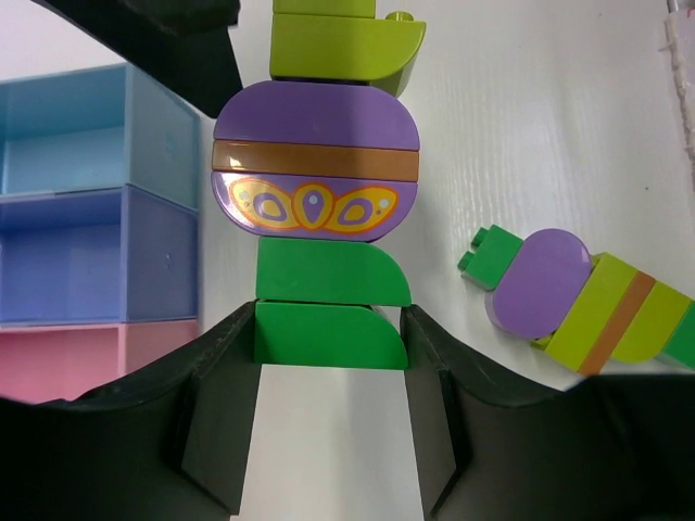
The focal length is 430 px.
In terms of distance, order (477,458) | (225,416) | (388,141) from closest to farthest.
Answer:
(477,458)
(225,416)
(388,141)

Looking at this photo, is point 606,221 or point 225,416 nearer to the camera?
point 225,416

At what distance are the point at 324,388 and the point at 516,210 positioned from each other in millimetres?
165

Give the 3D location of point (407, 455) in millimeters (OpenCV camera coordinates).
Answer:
(34, 119, 259)

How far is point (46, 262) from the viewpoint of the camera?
31.4 centimetres

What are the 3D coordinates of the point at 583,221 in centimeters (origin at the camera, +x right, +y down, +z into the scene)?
(14.1, -2.4, 25.7)

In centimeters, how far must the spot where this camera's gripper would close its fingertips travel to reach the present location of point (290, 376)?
14.4

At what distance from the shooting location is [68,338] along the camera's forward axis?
1.000ft

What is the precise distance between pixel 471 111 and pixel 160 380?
0.838ft

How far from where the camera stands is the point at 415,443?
0.124 m

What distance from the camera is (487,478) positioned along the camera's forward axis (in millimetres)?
62

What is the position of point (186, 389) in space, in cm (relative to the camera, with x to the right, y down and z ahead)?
(-3.1, 2.4, 8.0)

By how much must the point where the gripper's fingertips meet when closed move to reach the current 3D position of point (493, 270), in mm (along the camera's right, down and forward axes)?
(85, -13, 85)

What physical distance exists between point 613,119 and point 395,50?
0.652ft

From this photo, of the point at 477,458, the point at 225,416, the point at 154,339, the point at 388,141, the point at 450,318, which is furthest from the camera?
the point at 450,318

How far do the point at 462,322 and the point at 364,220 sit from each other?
158mm

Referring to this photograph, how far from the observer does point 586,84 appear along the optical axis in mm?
265

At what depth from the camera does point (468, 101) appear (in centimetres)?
27.7

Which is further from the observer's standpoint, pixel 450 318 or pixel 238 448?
pixel 450 318

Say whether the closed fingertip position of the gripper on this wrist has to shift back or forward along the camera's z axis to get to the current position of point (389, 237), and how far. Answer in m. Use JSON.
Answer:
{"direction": "forward", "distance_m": 0.127}

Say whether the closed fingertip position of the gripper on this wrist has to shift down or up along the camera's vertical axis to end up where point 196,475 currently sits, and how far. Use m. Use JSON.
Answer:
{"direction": "down", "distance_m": 0.024}

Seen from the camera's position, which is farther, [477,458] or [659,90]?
[659,90]

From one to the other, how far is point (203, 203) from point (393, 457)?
21.2cm

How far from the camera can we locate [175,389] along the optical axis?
0.250ft

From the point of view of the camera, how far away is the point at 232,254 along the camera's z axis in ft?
0.961

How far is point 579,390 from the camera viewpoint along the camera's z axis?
0.130 ft
